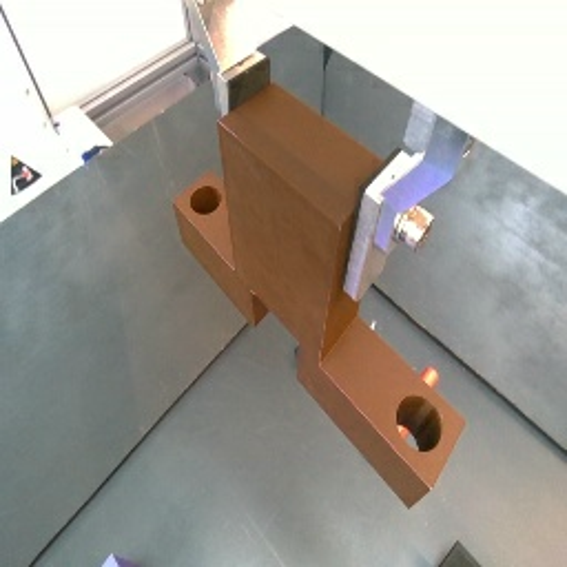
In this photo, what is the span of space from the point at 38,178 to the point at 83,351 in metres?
0.19

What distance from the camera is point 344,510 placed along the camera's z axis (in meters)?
0.34

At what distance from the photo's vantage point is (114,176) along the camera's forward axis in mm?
350

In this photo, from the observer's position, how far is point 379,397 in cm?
16.9

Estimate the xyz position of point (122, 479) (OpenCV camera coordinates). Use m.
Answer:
(-0.161, 0.151, 0.359)

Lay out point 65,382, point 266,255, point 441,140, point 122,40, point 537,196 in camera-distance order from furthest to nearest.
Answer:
point 122,40
point 537,196
point 65,382
point 266,255
point 441,140

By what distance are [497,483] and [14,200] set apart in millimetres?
580

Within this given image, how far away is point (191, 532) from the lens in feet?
1.10

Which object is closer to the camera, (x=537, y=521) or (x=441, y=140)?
(x=441, y=140)

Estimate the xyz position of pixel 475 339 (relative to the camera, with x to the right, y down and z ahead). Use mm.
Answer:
(229, 47, 397)

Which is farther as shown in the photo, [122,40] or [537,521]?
[122,40]

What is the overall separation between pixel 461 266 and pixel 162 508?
0.38m

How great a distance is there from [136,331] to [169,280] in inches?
2.10

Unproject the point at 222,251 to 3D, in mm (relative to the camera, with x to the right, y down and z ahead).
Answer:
(-33, -16, 211)

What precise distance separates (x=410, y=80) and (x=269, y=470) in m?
0.34

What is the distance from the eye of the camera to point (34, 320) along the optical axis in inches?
12.43

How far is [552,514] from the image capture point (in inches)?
13.16

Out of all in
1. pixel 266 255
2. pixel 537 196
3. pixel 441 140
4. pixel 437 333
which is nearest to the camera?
pixel 441 140

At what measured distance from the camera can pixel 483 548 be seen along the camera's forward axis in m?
0.32

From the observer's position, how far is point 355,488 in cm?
35.0

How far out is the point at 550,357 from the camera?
14.11 inches

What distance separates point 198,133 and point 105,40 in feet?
1.72

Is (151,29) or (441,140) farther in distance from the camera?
(151,29)
